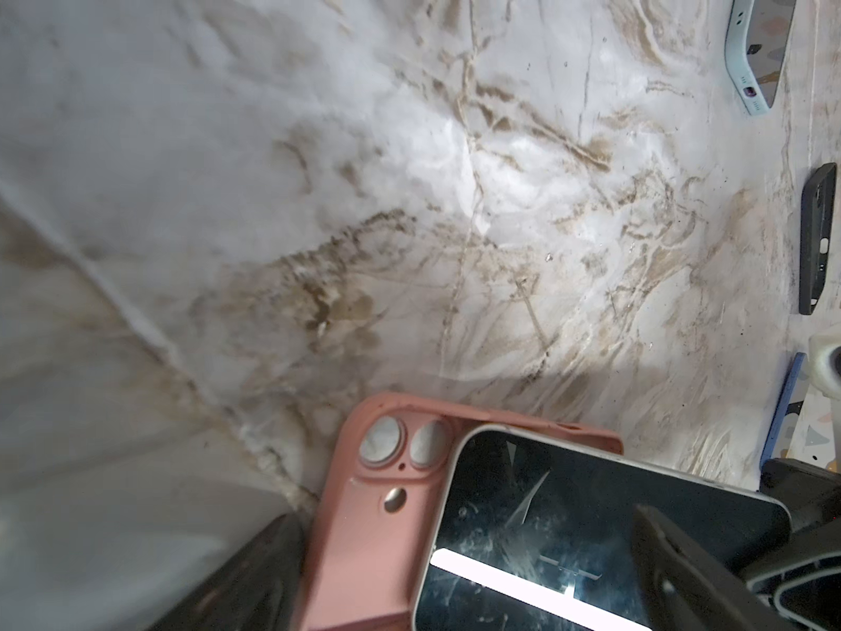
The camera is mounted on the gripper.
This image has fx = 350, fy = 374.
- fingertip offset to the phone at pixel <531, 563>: right: 0.023 metres, then down: 0.031 metres, then forward: 0.013 metres
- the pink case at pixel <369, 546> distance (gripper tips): 0.030 metres
